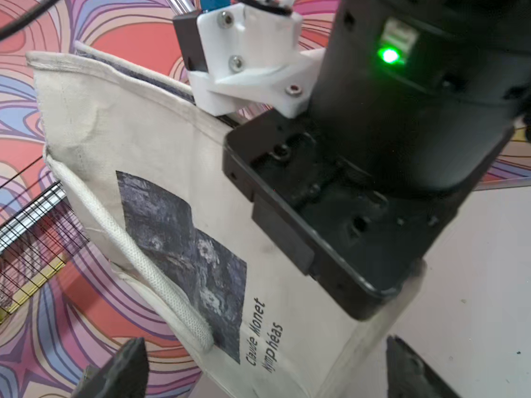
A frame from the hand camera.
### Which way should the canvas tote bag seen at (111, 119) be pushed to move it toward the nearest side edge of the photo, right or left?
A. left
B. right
A

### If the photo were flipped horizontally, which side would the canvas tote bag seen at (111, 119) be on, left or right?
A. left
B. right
B

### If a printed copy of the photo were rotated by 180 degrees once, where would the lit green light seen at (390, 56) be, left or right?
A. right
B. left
B

